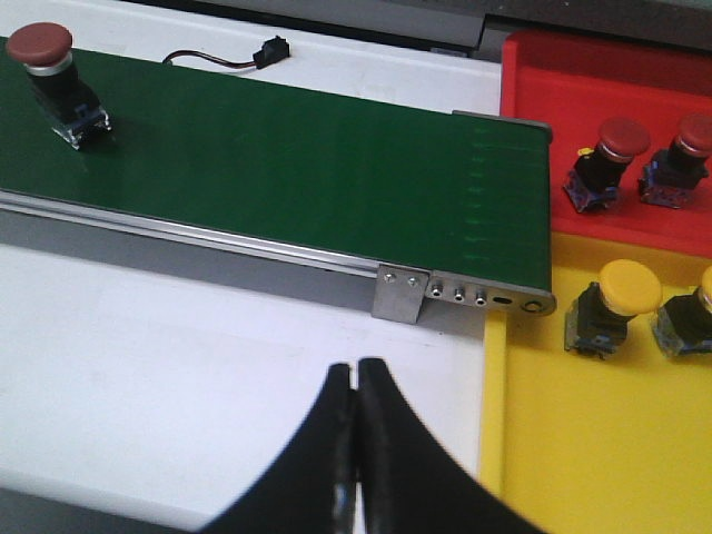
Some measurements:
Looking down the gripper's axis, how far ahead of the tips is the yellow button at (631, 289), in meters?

about 0.209 m

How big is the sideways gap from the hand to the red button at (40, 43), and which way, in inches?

7.5 in left

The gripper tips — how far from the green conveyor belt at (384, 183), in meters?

about 0.283 m

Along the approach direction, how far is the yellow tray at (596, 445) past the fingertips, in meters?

about 0.193 m

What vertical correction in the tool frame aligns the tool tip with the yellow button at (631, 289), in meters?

0.067 m down

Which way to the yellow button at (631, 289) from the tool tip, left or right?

right

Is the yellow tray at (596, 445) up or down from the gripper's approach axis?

down

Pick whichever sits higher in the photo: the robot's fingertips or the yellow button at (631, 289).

the yellow button at (631, 289)

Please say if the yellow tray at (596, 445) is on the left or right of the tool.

right

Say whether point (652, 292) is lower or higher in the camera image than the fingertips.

higher

